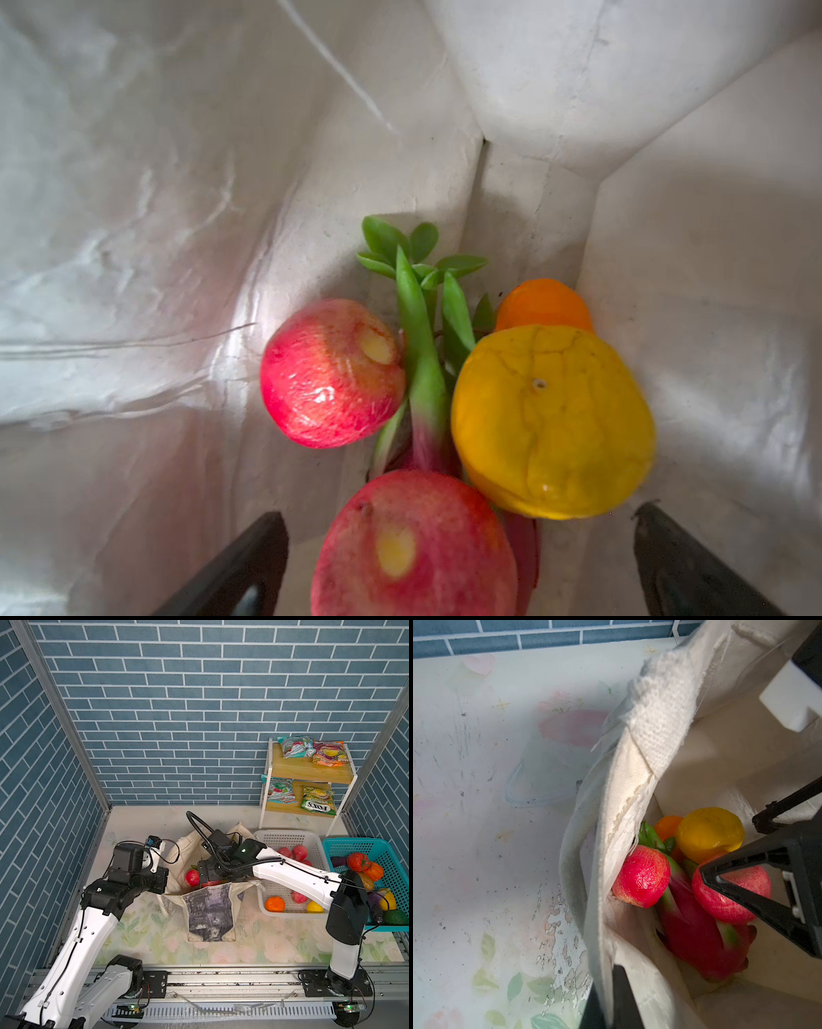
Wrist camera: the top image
Guess how far the red apple at <413, 553> is from the lens.
0.096 metres
Along the viewing direction, how far away is point <300, 429>?
0.121 metres
Tell me whether point <489, 259> is closer to the camera than the yellow fruit at <550, 421>.
no
